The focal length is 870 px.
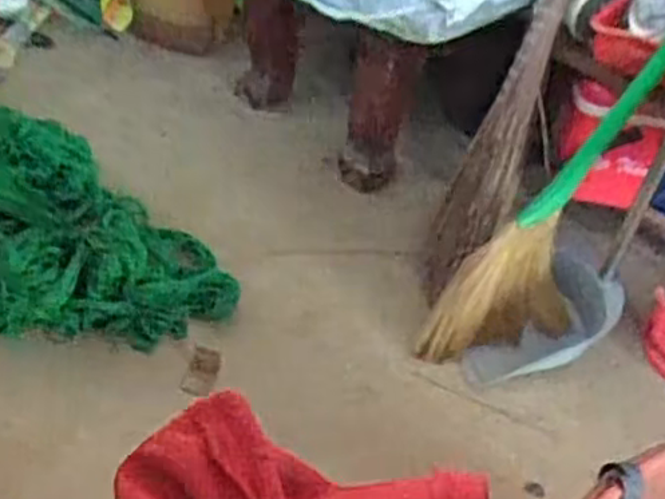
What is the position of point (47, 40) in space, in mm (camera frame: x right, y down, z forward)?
(-697, -509, 2117)

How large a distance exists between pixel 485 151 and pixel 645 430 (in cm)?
54.1

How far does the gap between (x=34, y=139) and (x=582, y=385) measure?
101.8 centimetres

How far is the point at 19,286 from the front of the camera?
1.26 meters

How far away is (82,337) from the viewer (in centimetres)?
134.6

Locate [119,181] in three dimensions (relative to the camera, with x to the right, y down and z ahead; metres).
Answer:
(-0.455, -0.145, 1.848)

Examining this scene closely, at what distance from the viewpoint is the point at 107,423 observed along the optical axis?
125.5cm

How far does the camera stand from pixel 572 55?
1.46 metres

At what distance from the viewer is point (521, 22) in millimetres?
1703

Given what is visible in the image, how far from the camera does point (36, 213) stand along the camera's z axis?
1530mm

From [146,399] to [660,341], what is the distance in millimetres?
862

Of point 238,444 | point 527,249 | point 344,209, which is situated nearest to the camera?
point 238,444

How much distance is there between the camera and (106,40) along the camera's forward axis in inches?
85.18

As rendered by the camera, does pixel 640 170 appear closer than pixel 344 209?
Yes

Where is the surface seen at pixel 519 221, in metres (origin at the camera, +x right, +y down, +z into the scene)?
(0.310, -0.046, 1.437)

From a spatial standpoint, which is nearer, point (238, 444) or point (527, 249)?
point (238, 444)

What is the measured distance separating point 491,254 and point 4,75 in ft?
3.91

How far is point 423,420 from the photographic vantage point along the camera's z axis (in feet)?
4.45

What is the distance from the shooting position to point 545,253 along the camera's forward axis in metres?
1.51

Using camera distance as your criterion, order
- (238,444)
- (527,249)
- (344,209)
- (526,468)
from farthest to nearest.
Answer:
1. (344,209)
2. (527,249)
3. (526,468)
4. (238,444)

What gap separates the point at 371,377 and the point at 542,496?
31.8cm

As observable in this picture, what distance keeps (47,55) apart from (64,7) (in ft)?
0.42
